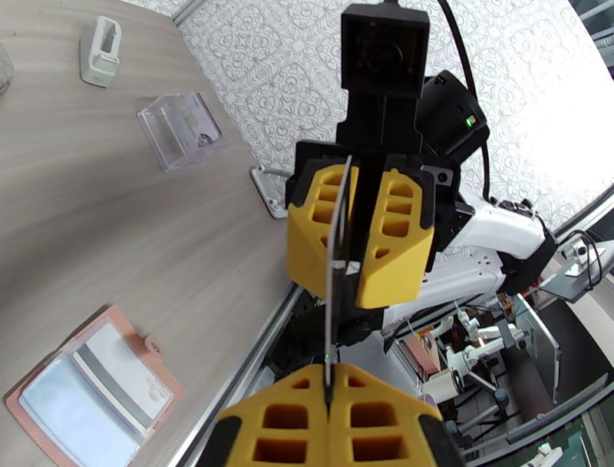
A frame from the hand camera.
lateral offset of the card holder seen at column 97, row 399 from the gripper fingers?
0.182 m left

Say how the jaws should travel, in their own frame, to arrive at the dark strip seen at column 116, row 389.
0.175 m left; 0.132 m down; 0.059 m forward

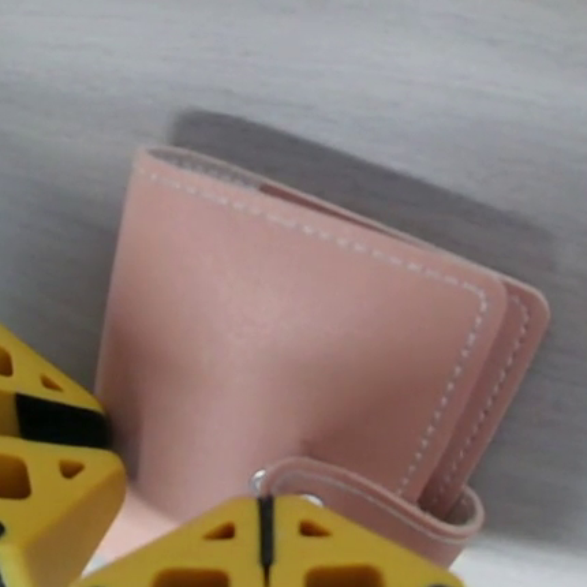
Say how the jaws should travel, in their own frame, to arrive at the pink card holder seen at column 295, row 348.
0.001 m right; 0.026 m up; 0.017 m forward

